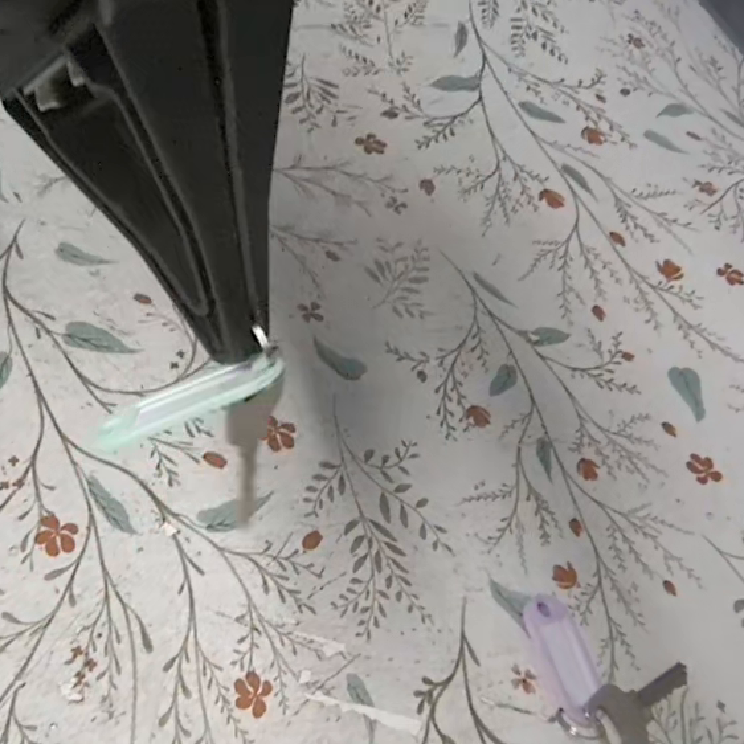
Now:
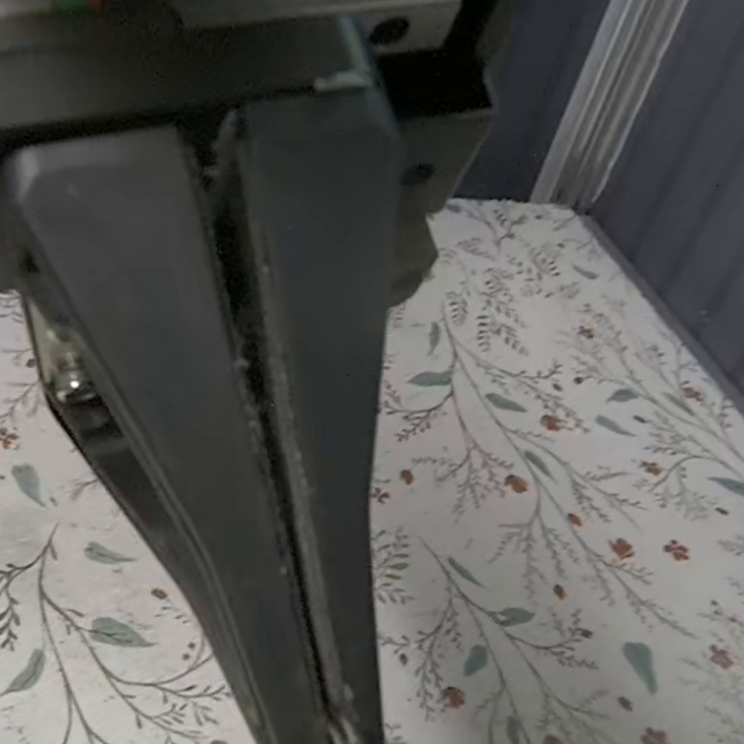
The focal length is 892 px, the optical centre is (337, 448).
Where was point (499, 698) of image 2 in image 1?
[529, 419]
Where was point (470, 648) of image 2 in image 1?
[497, 367]
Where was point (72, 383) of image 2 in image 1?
moved
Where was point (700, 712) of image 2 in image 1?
out of view
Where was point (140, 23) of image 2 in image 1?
moved
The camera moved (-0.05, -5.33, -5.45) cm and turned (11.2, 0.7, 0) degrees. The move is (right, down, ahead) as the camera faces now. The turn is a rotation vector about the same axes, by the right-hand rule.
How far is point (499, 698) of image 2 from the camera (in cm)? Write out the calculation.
Match in image 1: (529, 419)
Lens distortion: small, but non-square pixels can throw off triangulation
Estimated depth ~ 45.5 cm
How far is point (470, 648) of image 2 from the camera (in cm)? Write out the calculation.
Match in image 1: (497, 367)
Lens distortion: small, but non-square pixels can throw off triangulation
Estimated depth ~ 47.3 cm
